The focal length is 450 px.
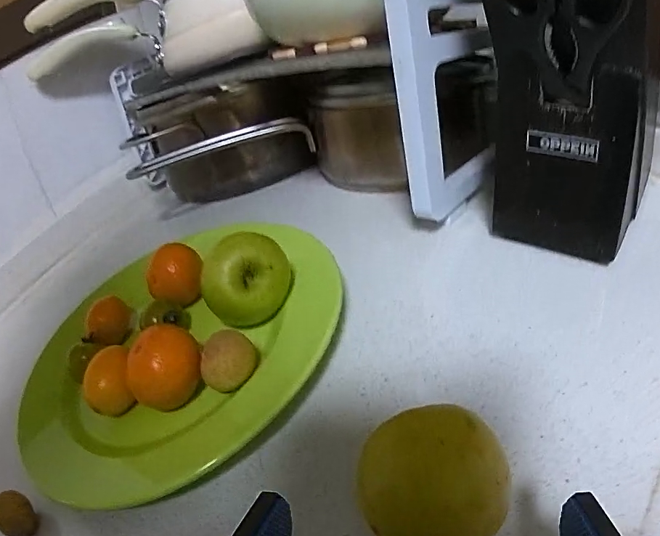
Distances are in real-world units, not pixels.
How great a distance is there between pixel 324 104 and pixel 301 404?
0.241 metres

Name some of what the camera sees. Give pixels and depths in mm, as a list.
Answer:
- black knife block [570, 115]: 210 mm
- large yellow fruit [433, 484]: 108 mm

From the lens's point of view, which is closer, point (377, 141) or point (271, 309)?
point (271, 309)

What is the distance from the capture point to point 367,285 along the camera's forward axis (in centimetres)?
26.3

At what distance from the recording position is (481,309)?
223 millimetres

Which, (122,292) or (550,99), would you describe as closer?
(550,99)

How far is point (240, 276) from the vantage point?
0.747ft

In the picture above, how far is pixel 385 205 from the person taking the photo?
0.346 m

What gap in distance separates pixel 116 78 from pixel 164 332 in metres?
0.398

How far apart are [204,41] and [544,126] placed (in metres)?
0.304

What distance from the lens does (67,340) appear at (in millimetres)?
279

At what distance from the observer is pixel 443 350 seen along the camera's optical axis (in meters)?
0.205

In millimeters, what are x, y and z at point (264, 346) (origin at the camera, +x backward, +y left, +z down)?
(-226, 34, 39)

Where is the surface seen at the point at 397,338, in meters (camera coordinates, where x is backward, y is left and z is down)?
(-0.219, -0.034, 0.035)

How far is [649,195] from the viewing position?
29.3cm

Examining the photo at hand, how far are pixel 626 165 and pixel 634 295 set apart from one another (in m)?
0.074

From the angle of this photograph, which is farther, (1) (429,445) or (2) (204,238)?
(2) (204,238)

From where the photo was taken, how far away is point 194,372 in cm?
20.1
